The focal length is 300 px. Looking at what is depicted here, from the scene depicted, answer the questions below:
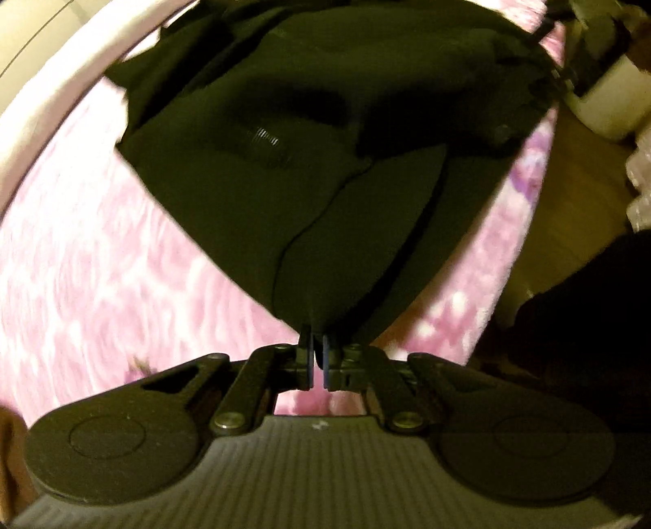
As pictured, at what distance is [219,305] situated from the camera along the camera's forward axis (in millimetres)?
192

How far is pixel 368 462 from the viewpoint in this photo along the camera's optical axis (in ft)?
0.149

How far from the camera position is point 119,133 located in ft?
0.966

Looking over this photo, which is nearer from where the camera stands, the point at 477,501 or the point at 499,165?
the point at 477,501

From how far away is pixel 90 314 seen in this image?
0.212 metres

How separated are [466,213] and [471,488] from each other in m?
0.165

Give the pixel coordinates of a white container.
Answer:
[610, 106]

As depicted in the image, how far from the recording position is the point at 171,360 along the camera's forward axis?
0.179 metres

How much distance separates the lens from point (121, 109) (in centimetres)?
31.4

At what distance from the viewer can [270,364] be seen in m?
0.087

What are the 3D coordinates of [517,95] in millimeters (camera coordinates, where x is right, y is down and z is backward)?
(152, -130, -173)

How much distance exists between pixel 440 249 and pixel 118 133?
1.256 ft

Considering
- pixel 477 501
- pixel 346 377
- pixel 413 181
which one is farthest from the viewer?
pixel 413 181

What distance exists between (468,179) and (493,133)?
43 mm

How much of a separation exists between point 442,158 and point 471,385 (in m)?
0.149

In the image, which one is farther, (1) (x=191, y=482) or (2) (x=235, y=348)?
(2) (x=235, y=348)

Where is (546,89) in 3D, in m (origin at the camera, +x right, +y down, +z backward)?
(0.194, -0.150, -0.176)

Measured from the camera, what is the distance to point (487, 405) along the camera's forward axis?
0.183 feet
